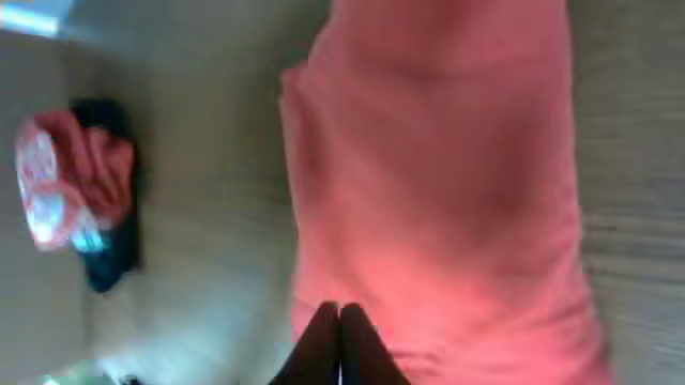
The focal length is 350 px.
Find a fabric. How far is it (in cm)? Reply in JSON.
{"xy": [426, 101], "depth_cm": 18.7}
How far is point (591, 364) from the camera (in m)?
0.15
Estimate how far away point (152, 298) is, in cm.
53.3
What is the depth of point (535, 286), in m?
0.16
